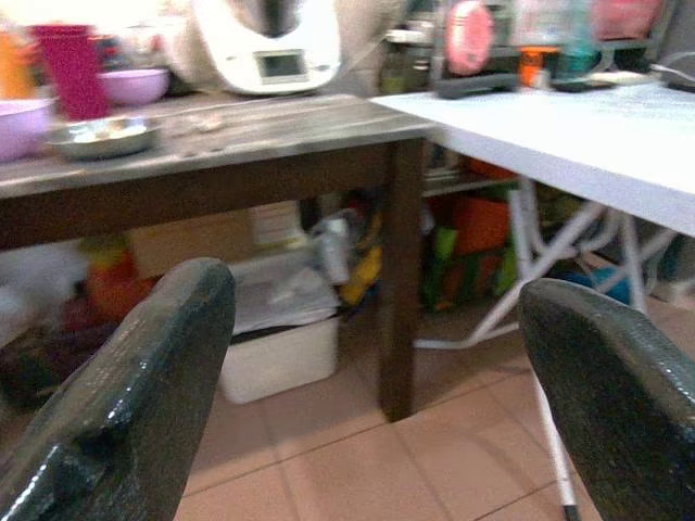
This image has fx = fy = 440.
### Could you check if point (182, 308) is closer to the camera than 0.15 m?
Yes

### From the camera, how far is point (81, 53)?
0.793 m

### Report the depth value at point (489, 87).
0.934 m

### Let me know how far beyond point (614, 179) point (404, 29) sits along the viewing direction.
0.611 m

